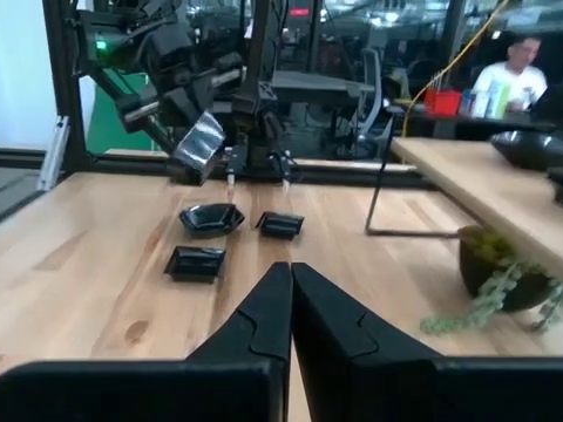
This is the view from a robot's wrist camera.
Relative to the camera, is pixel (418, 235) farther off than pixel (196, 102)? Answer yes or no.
Yes

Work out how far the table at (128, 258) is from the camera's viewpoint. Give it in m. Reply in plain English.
It's about 0.444 meters away.

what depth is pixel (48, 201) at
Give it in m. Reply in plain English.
I'd say 0.577 meters.

